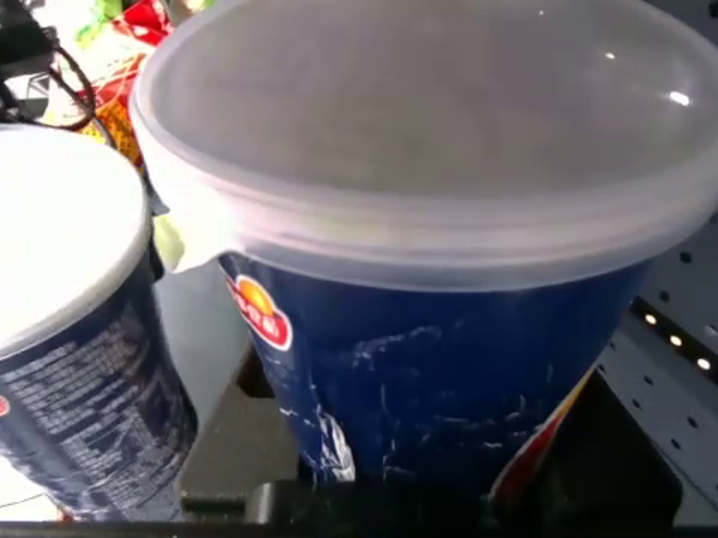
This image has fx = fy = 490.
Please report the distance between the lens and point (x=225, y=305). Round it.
34 centimeters

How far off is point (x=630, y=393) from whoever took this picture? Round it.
27 centimeters

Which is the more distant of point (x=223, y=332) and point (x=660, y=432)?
point (x=223, y=332)

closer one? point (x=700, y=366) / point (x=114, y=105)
point (x=700, y=366)

